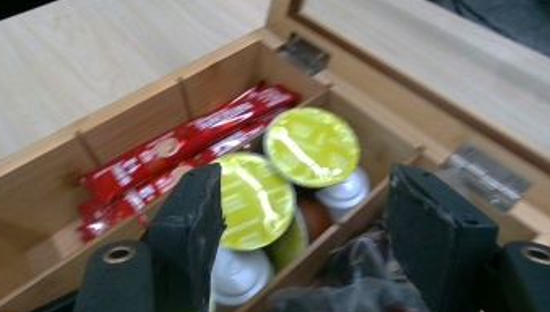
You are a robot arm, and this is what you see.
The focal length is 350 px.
What's the depth to the yellow-lidded pods seen at 312,145 (mm)?

198 millimetres

I want to know how far the spot at pixel 516,255 is from the camera. Measure in mm.

62 millimetres

I want to know how far the spot at pixel 72,101 is from the camera. Measure in mm.

325 millimetres

Please report the distance between the lens and the spot at pixel 252,275. Measure in mm.

184 millimetres

